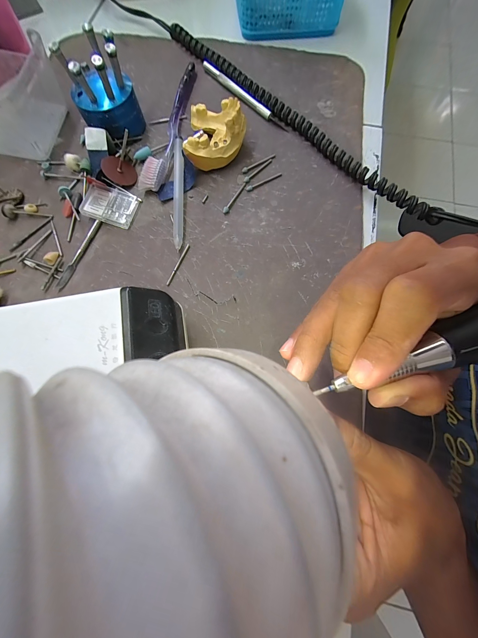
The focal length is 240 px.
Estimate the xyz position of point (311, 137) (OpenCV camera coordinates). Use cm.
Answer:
(7.7, -19.2, 25.8)

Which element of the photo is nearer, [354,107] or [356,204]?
[356,204]

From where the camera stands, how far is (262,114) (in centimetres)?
27.3

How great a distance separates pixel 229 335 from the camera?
0.675 feet

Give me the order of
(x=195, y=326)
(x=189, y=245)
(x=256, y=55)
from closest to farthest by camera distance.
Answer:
(x=195, y=326), (x=189, y=245), (x=256, y=55)

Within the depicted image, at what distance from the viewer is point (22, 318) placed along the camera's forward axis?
139mm

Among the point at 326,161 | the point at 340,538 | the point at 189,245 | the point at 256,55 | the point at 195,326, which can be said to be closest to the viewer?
the point at 340,538

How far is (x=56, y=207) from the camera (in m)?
0.242

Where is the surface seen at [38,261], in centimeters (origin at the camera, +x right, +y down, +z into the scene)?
(-18.4, -5.2, 22.3)

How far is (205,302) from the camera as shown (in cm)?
21.3

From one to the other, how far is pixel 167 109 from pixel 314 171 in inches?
7.28

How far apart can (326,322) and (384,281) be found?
3.1 cm

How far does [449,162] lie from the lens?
1.312m

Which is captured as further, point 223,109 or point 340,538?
point 223,109

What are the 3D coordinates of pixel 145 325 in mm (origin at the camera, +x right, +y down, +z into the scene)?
(-56, 4, 145)

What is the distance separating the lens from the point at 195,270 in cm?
22.3

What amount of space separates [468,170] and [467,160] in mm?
55

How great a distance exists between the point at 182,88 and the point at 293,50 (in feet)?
0.514

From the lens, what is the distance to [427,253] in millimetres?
117

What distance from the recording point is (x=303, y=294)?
8.48 inches

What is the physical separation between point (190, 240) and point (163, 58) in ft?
0.879
